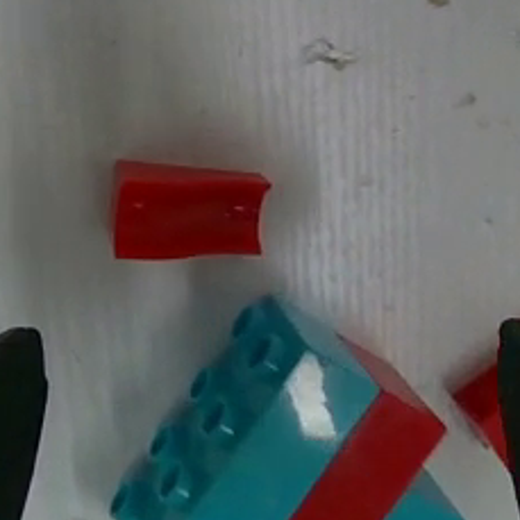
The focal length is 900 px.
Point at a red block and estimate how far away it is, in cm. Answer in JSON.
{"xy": [173, 212], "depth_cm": 17.9}
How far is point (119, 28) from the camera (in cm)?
17.9
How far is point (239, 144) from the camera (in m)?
0.192
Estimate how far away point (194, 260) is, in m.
0.196
